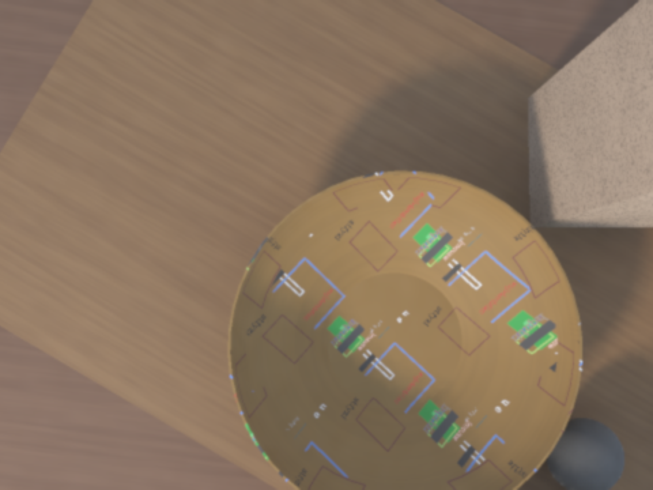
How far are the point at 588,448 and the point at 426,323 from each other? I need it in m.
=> 0.105 metres
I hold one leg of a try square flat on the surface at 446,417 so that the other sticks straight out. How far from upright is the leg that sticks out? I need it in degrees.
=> 34°
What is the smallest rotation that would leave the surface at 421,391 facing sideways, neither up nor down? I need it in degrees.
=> 90°
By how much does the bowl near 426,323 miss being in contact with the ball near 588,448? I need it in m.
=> 0.019 metres
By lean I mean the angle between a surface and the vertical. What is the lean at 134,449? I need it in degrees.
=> 90°
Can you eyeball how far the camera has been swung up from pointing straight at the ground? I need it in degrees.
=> 4°
